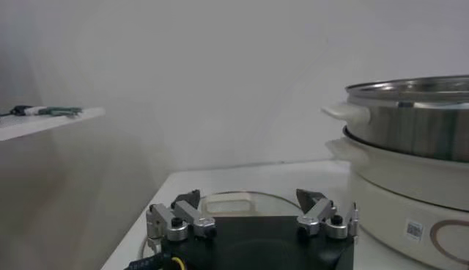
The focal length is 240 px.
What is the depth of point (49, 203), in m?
0.74
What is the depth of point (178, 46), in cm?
62.6
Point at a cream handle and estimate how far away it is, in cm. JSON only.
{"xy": [354, 114], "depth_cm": 33.2}
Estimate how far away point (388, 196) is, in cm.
31.8
